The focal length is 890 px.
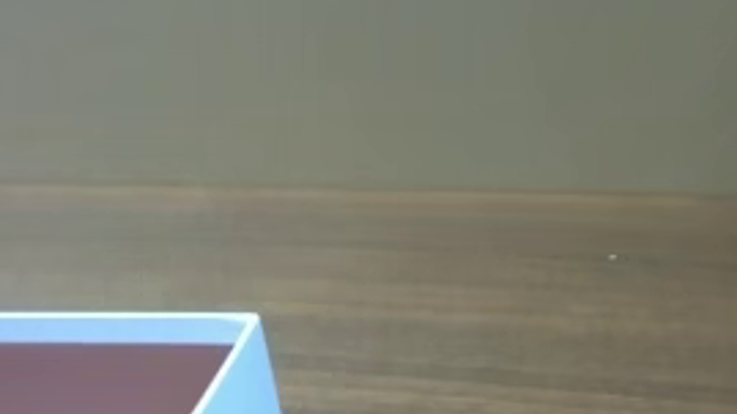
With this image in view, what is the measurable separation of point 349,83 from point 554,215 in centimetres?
17.4

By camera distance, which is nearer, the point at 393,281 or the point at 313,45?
the point at 393,281

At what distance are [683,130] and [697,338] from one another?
0.612ft

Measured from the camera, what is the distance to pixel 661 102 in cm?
57.3

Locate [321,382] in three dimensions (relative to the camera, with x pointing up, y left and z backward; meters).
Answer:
(-0.089, 0.022, -0.456)

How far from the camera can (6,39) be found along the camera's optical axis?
0.725 metres

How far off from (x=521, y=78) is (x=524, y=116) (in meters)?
0.028

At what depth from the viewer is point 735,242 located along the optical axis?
0.524m

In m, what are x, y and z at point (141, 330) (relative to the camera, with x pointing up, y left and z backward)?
(-0.047, 0.084, -0.354)

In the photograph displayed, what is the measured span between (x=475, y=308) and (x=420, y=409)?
0.299 feet

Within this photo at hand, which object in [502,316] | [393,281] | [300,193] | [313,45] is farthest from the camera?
[300,193]

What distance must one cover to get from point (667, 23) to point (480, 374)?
0.265 metres

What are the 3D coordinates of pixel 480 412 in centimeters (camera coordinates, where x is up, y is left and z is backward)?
(-9.7, -5.4, -41.5)

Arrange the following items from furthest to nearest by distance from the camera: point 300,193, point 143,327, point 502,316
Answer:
point 300,193 → point 502,316 → point 143,327

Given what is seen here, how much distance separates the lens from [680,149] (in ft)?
1.912

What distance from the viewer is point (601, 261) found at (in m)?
0.527

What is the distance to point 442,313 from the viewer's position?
500 mm

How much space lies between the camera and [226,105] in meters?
0.687

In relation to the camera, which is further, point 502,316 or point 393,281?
point 393,281

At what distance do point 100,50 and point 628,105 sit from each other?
1.286 feet

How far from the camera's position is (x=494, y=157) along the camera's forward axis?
2.072 ft

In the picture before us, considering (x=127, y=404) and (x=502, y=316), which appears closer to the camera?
(x=127, y=404)

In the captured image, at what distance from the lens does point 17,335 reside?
371mm
